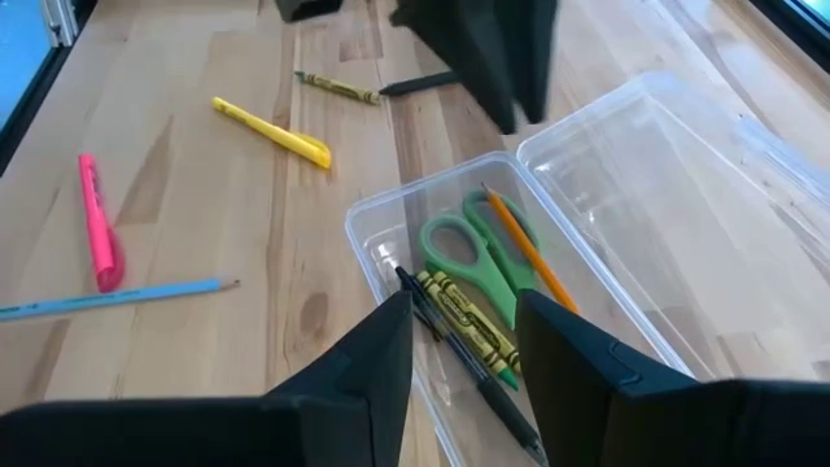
After turning the image 90 degrees clockwise, is the light blue pencil at (53, 306) below or above the orange pencil at (514, 228)? above
In a sideways sweep starting at the far left edge of the camera view, does the gripper line up with the orange pencil at (514, 228) after or before its current spot? after
To centre the light blue pencil at (53, 306) by extending the frame, which side should I extend, right or left? left
